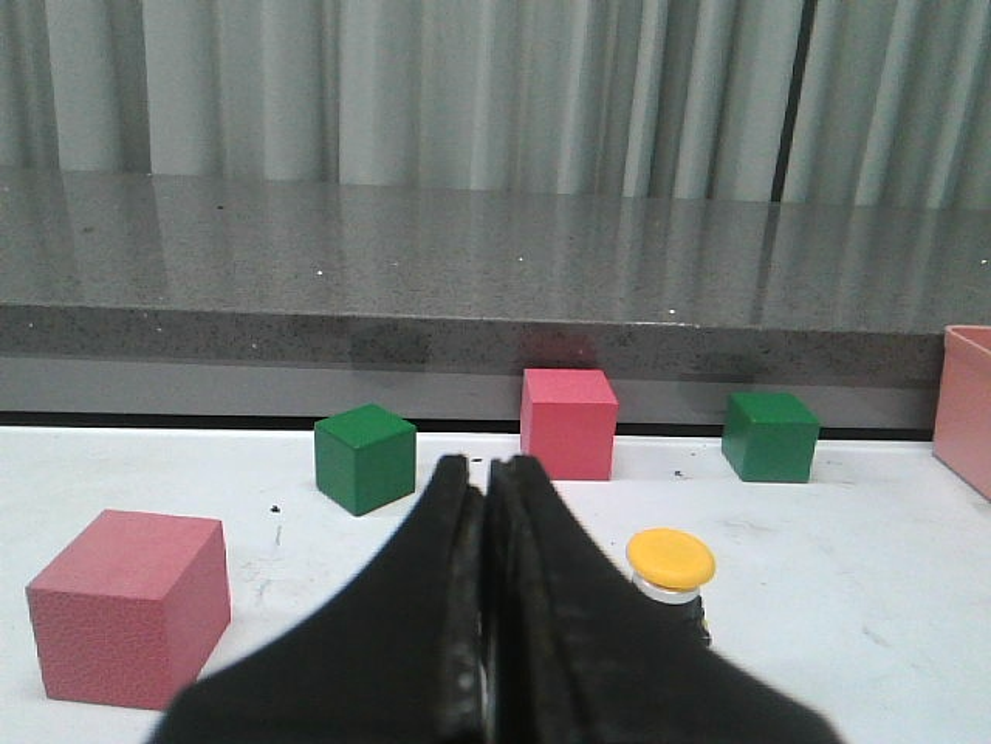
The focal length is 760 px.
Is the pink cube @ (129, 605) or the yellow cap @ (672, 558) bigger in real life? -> the pink cube
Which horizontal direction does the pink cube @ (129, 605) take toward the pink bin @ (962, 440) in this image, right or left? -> right
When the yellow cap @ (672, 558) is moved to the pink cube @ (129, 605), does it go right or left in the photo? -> left
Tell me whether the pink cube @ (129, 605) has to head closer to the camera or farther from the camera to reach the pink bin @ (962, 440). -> farther
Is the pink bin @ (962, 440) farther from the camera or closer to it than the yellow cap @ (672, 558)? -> farther
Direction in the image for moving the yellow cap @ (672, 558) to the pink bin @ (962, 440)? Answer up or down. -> up
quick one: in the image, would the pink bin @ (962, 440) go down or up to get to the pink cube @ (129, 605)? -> down
